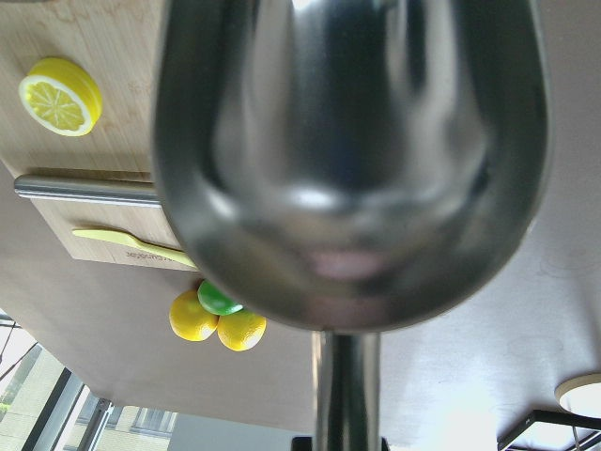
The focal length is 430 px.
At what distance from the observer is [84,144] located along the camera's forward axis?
15.94 inches

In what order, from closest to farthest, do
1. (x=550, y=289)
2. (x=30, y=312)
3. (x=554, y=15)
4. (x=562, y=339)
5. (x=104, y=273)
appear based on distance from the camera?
(x=554, y=15), (x=550, y=289), (x=562, y=339), (x=104, y=273), (x=30, y=312)

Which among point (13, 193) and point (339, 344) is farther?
point (13, 193)

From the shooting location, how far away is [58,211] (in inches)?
19.37

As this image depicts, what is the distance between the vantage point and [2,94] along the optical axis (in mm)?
375

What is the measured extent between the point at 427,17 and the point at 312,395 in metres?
0.82

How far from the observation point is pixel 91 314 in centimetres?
72.5

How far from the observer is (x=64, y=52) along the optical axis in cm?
33.4

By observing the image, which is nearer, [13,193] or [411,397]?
[13,193]

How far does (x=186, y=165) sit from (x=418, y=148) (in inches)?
2.64

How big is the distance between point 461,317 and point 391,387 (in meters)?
0.27

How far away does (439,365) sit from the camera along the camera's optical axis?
2.191ft

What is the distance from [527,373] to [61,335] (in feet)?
2.65

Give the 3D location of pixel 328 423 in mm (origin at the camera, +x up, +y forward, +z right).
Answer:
(-52, 114, 7)

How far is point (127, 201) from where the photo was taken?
0.42 metres

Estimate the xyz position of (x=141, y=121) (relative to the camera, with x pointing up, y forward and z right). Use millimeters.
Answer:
(88, 375, -138)

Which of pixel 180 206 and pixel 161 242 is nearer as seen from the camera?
pixel 180 206

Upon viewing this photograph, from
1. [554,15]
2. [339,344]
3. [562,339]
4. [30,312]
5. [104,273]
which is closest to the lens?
[339,344]

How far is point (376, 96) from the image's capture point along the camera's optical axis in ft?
0.40

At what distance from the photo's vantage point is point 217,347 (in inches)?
29.38

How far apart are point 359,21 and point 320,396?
0.10 meters

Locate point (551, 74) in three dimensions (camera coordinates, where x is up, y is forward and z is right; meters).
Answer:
(0.105, 0.303, 0.175)

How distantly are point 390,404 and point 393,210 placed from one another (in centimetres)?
79.3
